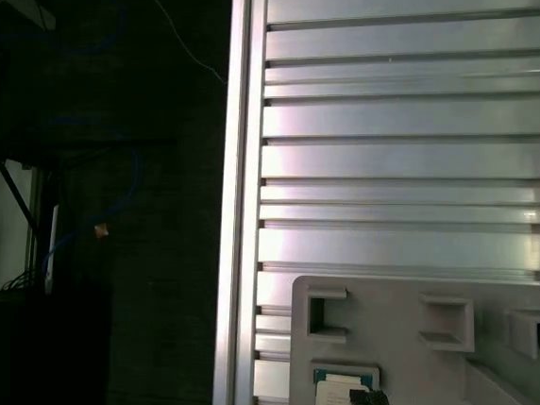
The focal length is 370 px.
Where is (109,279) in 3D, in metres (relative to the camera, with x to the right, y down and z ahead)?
(-0.569, 0.274, 1.339)

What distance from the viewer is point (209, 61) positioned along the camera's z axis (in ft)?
4.586

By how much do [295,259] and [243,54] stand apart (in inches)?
8.16

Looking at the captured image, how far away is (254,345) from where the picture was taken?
340mm

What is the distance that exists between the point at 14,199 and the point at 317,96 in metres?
1.337

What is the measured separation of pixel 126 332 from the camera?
52.10 inches

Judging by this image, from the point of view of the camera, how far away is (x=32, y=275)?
1339 millimetres

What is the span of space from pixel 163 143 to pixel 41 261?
59.6 cm

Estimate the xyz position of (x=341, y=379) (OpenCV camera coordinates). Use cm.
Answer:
(6.3, 15.7, 32.6)

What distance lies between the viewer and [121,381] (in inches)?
51.72

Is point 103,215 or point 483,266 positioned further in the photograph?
point 103,215

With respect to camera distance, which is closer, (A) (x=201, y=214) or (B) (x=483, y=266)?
(B) (x=483, y=266)

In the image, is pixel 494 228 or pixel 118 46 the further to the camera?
pixel 118 46

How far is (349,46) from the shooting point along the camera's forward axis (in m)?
0.344

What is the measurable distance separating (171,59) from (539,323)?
4.611 feet

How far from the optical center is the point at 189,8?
1.413 meters

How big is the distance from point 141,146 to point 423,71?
3.951 feet

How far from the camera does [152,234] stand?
52.92 inches

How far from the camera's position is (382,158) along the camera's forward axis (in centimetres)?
33.3

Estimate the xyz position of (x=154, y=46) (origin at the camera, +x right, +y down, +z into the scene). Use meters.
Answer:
(-0.433, -0.585, 1.415)

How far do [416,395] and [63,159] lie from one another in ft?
4.653
